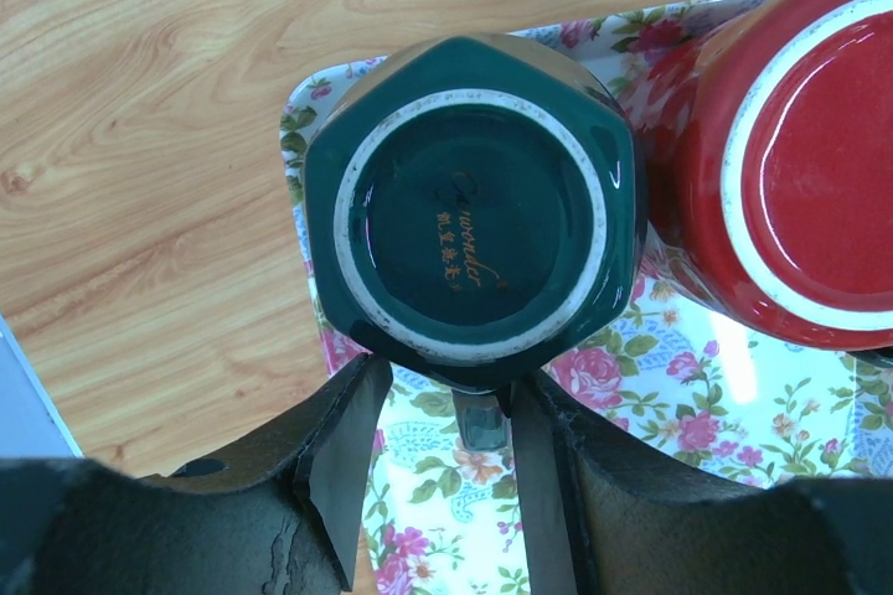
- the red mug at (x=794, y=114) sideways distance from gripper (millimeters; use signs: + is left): -70
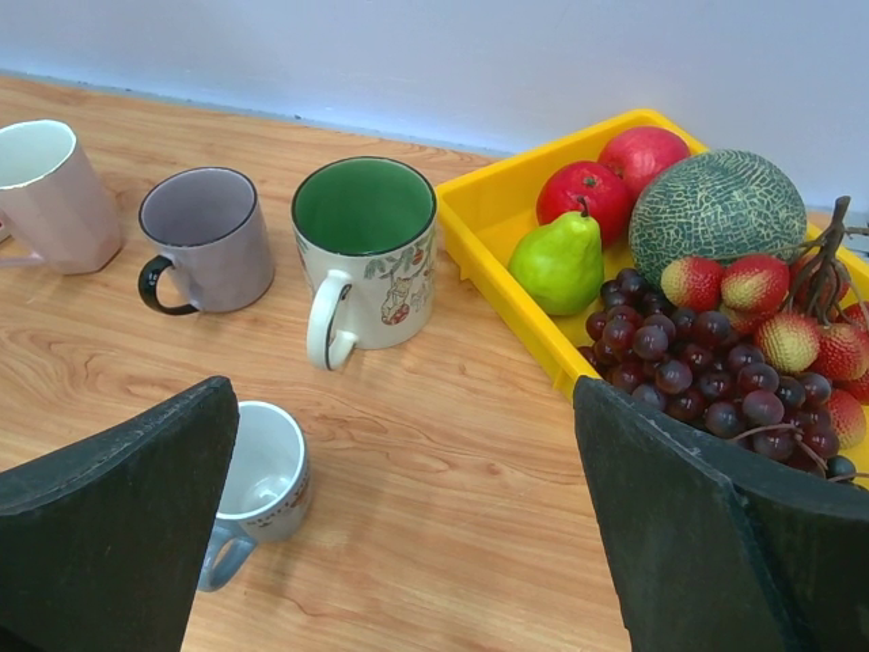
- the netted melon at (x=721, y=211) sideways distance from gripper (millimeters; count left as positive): -216
